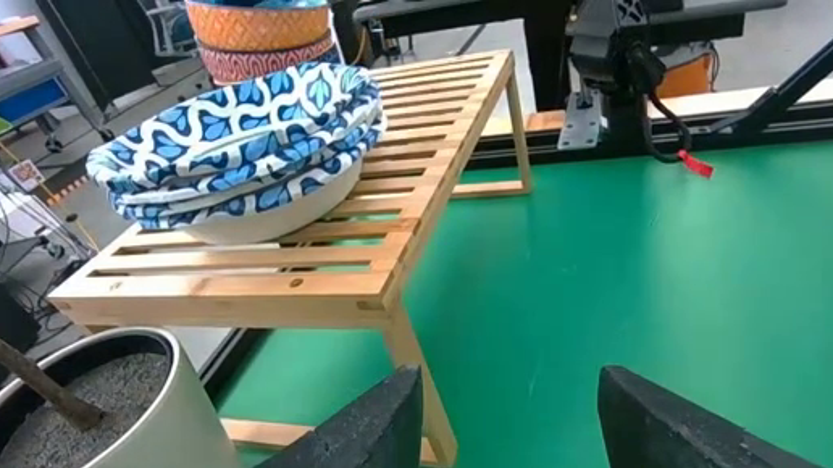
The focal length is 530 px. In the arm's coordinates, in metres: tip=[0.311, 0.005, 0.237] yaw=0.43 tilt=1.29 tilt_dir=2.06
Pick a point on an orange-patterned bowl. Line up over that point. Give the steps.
Orange-patterned bowl: at (231, 26)
Where the gripper would land: below the picture
Offset right in the picture ≈ -0.194 m
Offset up in the picture ≈ 0.384 m
Picture right, in the arm's axes = (cos(yaw), sin(yaw)) = (cos(0.43), sin(0.43)) = (0.909, 0.417)
Picture up, in the arm's axes = (-sin(yaw), cos(yaw)) = (-0.417, 0.909)
Move = offset right × picture right + offset up × picture up = -0.194 × (0.909, 0.417) + 0.384 × (-0.417, 0.909) = (-0.336, 0.268) m
Goal = tip + move = (0.311, 0.005) + (-0.336, 0.268) = (-0.025, 0.273) m
Distance to move = √((-0.336)² + 0.268²) = 0.430 m
Lined up before moving (within 0.02 m)? 0.430 ≥ 0.02, so no
